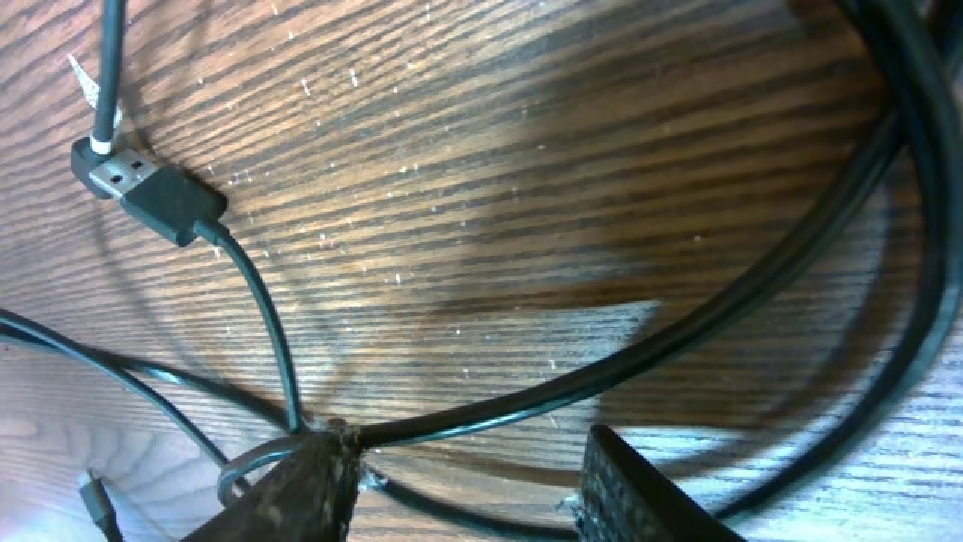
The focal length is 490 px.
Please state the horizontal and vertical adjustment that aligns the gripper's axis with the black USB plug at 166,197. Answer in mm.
It's 80 mm left and 36 mm up in the gripper's frame.
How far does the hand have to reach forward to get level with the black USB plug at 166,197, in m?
0.048 m.
